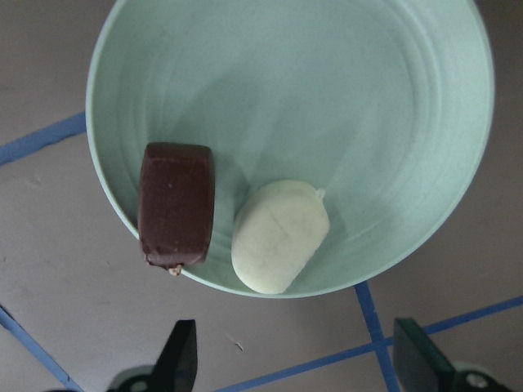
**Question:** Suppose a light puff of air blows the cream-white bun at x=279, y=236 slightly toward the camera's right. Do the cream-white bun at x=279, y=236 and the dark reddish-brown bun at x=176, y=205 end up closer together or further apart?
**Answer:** Further apart.

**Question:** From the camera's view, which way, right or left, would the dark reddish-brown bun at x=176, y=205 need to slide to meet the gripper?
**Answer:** Right.

